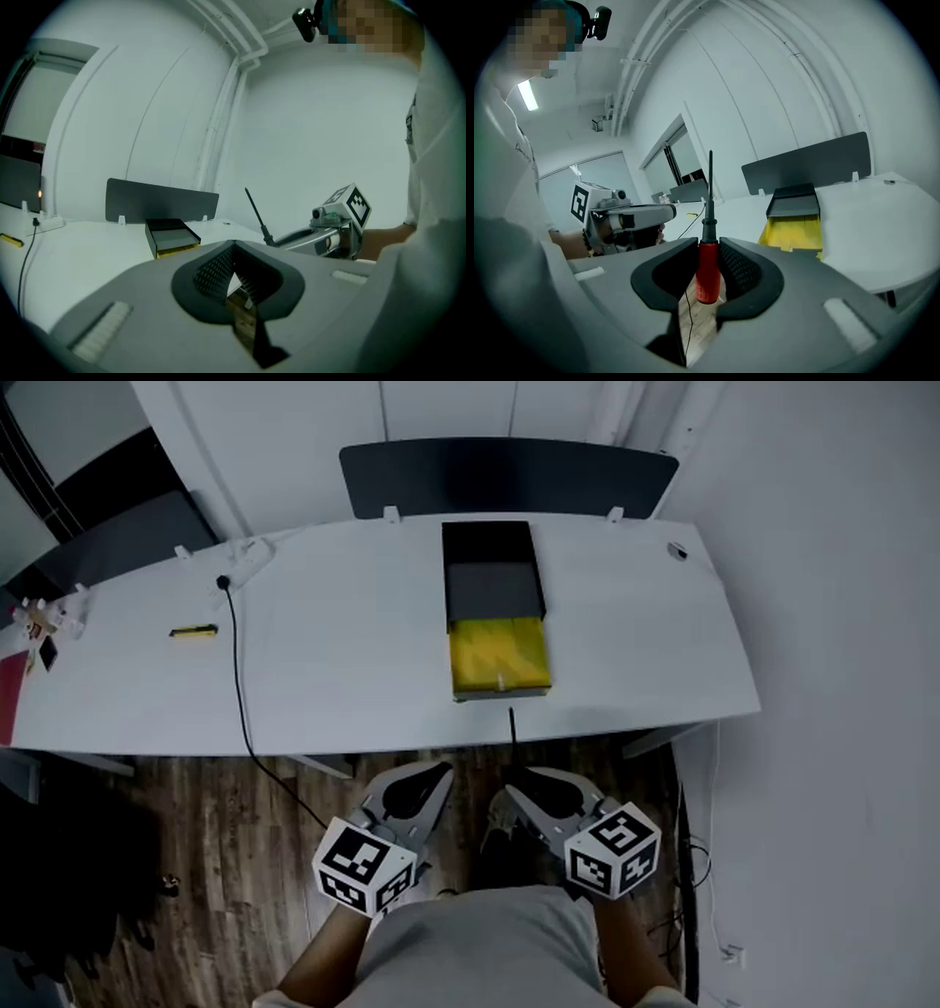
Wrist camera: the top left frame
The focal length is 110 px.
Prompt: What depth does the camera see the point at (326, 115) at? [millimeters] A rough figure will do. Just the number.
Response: 705

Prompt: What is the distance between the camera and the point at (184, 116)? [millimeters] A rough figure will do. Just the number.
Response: 742

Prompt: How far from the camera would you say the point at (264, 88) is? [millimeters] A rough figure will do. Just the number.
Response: 1128

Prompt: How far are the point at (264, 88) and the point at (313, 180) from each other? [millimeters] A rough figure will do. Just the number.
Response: 1316

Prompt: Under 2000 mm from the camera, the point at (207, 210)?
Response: Yes

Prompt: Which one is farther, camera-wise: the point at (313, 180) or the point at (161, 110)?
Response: point at (313, 180)

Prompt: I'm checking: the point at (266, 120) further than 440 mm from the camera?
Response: Yes

